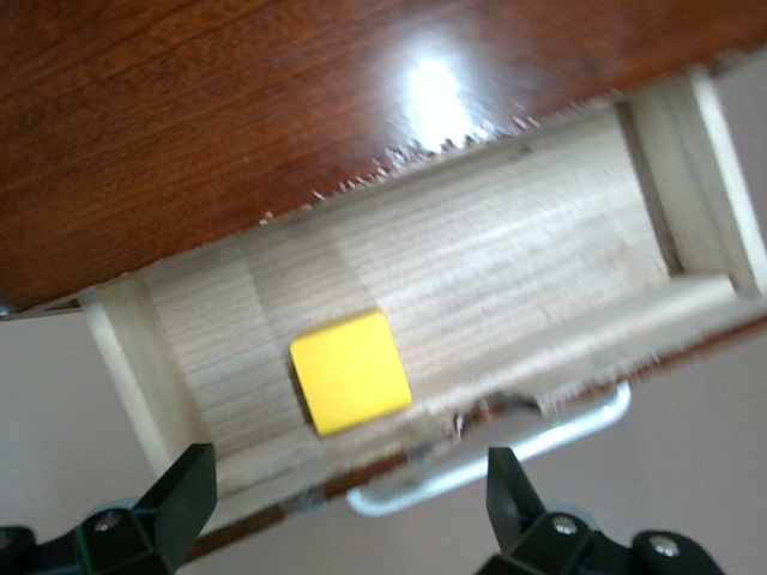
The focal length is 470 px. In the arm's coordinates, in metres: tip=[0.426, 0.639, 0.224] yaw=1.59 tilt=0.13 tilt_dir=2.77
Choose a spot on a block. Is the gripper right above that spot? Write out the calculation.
Block: at (348, 362)
Spot straight below the gripper: (357, 413)
Offset right in the picture ≈ -0.004 m
Offset up in the picture ≈ 0.024 m
Picture right, in the arm's axes = (cos(yaw), sin(yaw)) = (cos(1.59), sin(1.59)) = (-0.019, 1.000)
Picture up, in the arm's axes = (-sin(yaw), cos(yaw)) = (-1.000, -0.019)
Move = offset right * picture right + offset up * picture up = -0.004 * (-0.019, 1.000) + 0.024 * (-1.000, -0.019) = (-0.024, -0.004) m
Goal = tip + move = (0.426, 0.639) + (-0.024, -0.004) = (0.402, 0.635) m
Distance to move = sqrt((-0.024)^2 + (-0.004)^2) = 0.024 m
Lined up (within 0.02 m)? 0.024 >= 0.02, so no
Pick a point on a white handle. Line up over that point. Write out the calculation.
White handle: at (390, 496)
Spot straight below the gripper: (357, 413)
Offset right in the picture ≈ 0.017 m
Offset up in the picture ≈ -0.051 m
Picture right, in the arm's axes = (cos(yaw), sin(yaw)) = (cos(1.59), sin(1.59)) = (-0.019, 1.000)
Picture up, in the arm's axes = (-sin(yaw), cos(yaw)) = (-1.000, -0.019)
Move = offset right * picture right + offset up * picture up = 0.017 * (-0.019, 1.000) + (-0.051) * (-1.000, -0.019) = (0.051, 0.018) m
Goal = tip + move = (0.426, 0.639) + (0.051, 0.018) = (0.477, 0.657) m
Distance to move = sqrt(0.051^2 + 0.018^2) = 0.054 m
Already lined up (within 0.02 m)? 0.054 >= 0.02, so no
